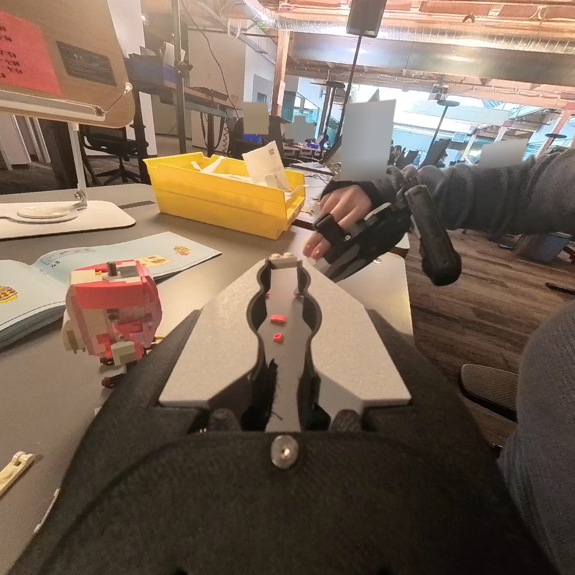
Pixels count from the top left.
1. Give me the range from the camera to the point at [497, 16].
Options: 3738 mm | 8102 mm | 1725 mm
3738 mm
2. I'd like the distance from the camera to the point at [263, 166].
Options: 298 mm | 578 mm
578 mm
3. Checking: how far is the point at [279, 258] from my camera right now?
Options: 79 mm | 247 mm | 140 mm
140 mm
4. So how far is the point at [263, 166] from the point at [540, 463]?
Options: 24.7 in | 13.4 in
24.7 in
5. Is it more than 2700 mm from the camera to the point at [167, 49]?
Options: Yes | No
No
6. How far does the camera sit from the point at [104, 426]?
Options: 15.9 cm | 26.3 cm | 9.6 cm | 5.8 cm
5.8 cm
